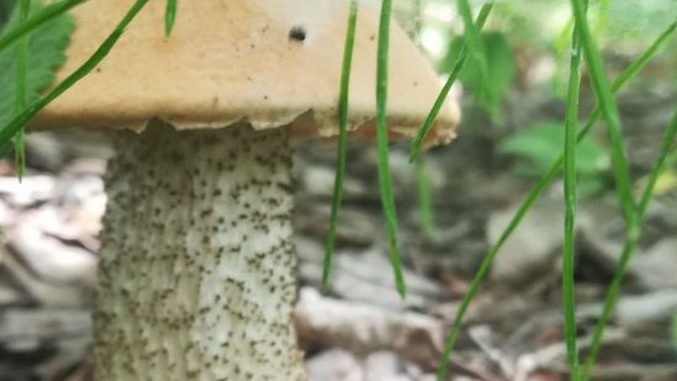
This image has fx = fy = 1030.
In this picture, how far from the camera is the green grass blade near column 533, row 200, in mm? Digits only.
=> 189
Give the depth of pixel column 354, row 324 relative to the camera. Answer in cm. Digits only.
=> 35.2
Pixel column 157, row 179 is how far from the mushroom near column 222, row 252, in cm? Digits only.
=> 2.1
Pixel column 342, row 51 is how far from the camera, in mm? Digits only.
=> 203
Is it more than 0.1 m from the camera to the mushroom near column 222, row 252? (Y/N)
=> Y
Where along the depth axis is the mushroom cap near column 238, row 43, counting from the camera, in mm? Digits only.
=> 196
